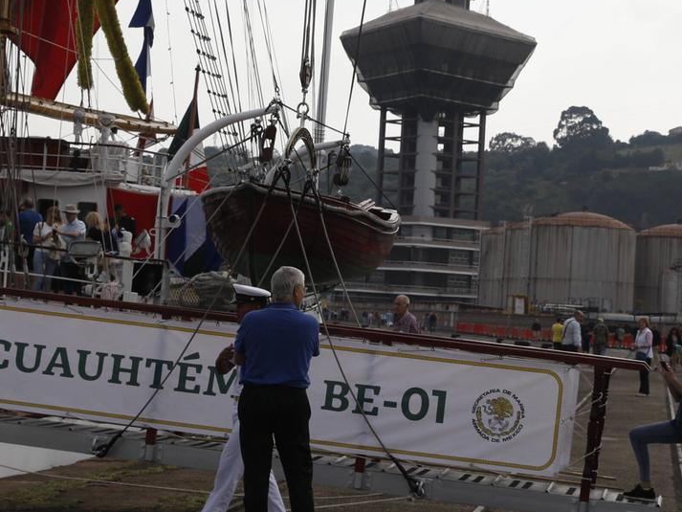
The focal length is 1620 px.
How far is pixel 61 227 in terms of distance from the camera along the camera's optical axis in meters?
18.2

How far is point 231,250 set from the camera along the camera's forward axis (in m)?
23.1

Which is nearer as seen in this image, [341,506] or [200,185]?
[341,506]

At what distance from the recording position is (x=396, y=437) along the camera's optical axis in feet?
36.6

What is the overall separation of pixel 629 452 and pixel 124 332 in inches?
389

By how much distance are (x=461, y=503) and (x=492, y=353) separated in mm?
1260

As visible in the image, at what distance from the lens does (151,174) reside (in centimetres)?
3406

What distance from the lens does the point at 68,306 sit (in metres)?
11.2

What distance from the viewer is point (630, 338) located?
5923 centimetres

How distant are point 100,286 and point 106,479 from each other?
11.0 ft

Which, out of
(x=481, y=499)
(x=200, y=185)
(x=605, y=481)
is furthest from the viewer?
(x=200, y=185)

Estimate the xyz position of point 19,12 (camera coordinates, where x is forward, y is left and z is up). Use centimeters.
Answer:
(2137, 425, 322)

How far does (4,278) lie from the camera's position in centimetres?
1572

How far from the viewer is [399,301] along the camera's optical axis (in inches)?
964

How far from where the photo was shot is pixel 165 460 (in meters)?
11.3

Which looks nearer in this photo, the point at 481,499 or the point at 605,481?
the point at 481,499

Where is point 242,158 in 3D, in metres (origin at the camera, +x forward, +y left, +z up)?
(23.07, 1.40, 1.39)

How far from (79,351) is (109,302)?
404 mm

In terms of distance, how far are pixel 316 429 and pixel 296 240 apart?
12.8m

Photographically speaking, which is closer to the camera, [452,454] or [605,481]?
[452,454]

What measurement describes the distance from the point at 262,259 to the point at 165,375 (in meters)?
11.8

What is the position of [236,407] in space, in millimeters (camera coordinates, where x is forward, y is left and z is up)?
(10539, 674, -972)

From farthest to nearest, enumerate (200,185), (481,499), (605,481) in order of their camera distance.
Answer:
(200,185) > (605,481) > (481,499)
